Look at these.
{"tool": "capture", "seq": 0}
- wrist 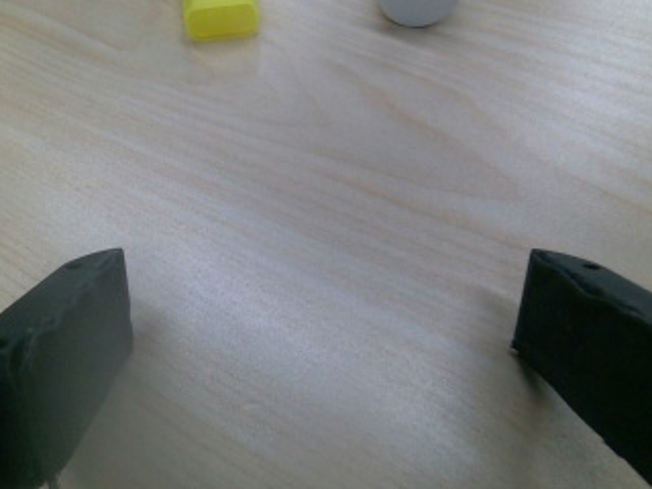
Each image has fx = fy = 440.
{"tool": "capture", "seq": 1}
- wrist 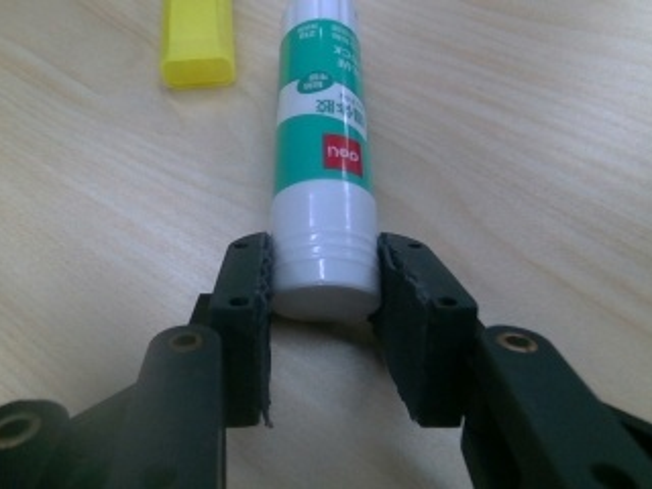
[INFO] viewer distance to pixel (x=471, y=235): 13 cm
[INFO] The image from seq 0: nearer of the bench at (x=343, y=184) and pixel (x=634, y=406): pixel (x=634, y=406)
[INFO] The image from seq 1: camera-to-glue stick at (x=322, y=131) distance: 9 cm
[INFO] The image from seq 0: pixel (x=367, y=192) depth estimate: 12 cm
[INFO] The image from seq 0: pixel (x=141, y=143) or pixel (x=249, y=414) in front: pixel (x=249, y=414)
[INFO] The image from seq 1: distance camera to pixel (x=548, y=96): 15 cm
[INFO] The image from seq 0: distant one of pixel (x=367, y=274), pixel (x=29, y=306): pixel (x=367, y=274)
